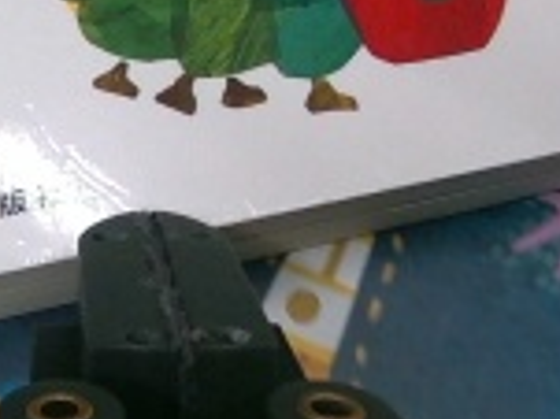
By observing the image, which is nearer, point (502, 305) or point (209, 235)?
point (209, 235)

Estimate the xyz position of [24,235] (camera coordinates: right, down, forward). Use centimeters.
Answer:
(-3.0, 0.3, 9.1)

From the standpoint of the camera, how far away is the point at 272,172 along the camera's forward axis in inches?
3.82

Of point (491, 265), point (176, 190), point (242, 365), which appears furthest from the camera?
point (491, 265)

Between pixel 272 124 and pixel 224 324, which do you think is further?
pixel 272 124

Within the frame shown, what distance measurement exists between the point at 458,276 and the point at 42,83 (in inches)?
2.41

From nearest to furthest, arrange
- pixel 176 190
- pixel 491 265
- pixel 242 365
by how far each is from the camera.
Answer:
pixel 242 365
pixel 176 190
pixel 491 265

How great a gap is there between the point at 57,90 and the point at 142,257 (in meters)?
0.031

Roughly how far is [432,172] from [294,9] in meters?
0.030

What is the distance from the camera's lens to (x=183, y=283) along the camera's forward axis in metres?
0.080

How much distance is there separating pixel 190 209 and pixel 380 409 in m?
0.033

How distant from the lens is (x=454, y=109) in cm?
10.3

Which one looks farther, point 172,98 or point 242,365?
point 172,98

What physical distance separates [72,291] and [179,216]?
0.016 meters

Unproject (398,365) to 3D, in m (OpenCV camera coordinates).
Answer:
(0.014, 0.020, 0.110)

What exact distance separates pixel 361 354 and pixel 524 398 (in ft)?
0.064

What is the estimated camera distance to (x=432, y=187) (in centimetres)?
9.9

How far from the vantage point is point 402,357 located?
0.110 meters

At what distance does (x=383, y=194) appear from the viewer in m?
0.097

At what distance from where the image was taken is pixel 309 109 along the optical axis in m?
0.102

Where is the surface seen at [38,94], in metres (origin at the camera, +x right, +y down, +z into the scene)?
(-0.031, -0.015, 0.103)

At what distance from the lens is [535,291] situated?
0.116m

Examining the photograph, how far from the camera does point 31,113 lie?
101 millimetres
